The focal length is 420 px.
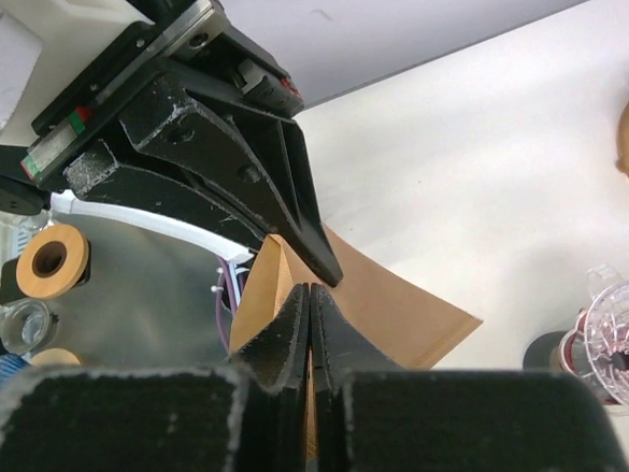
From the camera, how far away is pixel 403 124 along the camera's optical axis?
0.646 m

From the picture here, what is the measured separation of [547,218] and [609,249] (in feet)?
0.256

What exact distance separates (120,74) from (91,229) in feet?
2.137

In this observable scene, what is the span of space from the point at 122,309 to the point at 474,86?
2.068 ft

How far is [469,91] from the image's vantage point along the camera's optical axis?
0.643 meters

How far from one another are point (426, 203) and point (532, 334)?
0.214 metres

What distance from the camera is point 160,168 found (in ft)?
0.464

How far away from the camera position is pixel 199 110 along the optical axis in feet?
0.405

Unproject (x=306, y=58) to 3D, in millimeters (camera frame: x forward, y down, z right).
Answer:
(669, -280, -12)

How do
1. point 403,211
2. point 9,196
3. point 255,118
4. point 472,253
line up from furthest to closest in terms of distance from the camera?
point 403,211
point 472,253
point 9,196
point 255,118

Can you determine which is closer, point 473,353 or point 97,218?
point 473,353

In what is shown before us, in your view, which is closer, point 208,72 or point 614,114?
point 208,72

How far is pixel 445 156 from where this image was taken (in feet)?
2.000

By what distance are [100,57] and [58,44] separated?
0.013 metres

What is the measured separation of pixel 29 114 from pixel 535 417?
15.0cm

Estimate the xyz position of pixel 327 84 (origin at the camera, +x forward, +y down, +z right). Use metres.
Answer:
(0.725, -0.259, 0.022)

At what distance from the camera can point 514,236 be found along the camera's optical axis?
1.787 ft

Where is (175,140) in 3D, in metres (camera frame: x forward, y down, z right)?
(0.128, -0.029, -0.042)

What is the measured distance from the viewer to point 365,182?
0.623 m

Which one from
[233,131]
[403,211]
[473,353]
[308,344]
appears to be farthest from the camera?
[403,211]

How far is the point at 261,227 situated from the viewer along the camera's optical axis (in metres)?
0.175

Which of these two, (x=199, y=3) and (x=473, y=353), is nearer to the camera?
(x=199, y=3)

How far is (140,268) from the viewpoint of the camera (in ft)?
2.106
